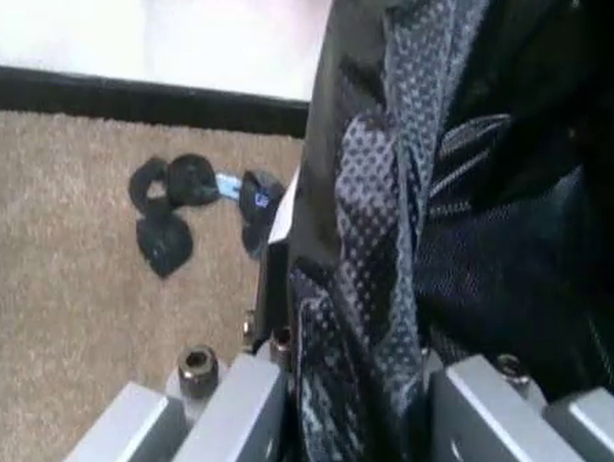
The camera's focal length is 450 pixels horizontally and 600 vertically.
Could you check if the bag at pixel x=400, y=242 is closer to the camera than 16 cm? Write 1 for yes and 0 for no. 1
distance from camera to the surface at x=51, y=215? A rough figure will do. 49 cm
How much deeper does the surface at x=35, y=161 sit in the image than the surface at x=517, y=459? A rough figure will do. 44 cm
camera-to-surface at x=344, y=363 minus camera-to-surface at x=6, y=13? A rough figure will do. -34 cm
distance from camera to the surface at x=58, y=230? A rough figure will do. 49 cm
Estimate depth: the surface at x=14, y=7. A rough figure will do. 42 cm
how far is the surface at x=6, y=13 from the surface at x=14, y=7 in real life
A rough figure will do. 1 cm
